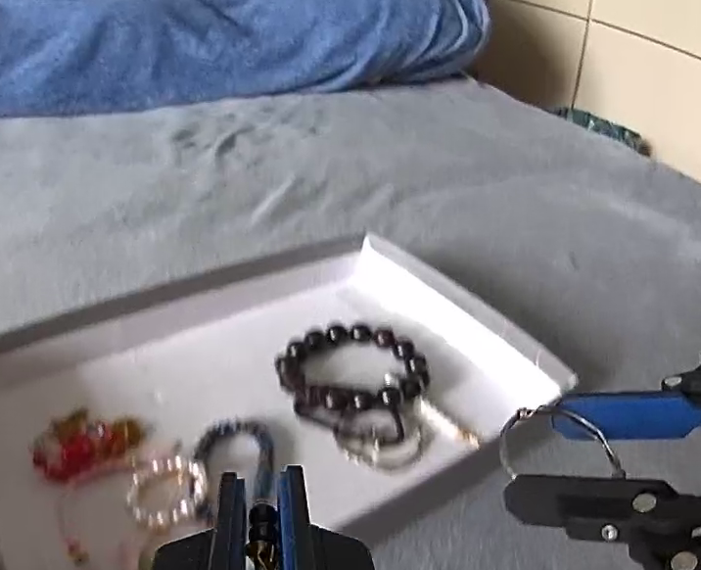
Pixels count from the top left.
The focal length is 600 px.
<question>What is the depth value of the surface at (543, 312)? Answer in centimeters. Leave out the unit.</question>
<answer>44.1</answer>
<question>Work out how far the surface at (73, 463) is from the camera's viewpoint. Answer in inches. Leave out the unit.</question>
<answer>9.9</answer>
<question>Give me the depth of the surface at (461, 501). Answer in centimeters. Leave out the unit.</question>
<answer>27.4</answer>
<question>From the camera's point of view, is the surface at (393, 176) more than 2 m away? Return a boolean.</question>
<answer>False</answer>
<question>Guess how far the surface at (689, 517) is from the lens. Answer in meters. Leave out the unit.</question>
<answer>0.131</answer>
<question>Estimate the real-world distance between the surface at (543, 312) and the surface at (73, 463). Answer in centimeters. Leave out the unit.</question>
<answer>34.0</answer>
